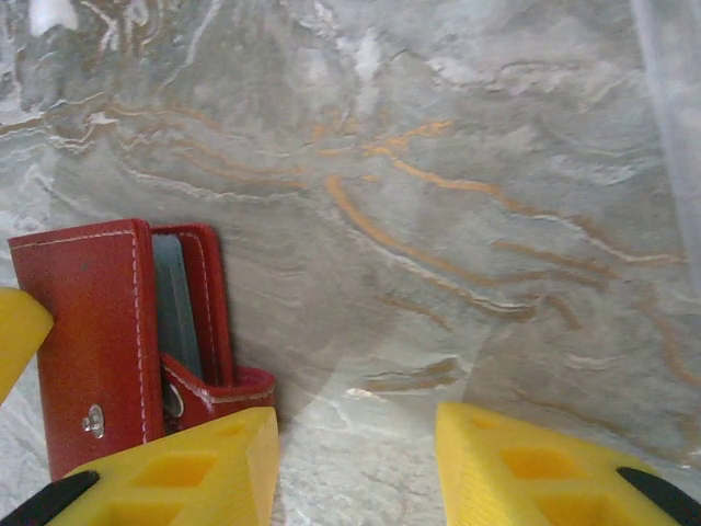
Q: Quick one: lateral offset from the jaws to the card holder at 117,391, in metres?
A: I'd say 0.062 metres left.
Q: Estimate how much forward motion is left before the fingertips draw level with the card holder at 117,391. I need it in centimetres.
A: 1.7 centimetres from the fingertips.
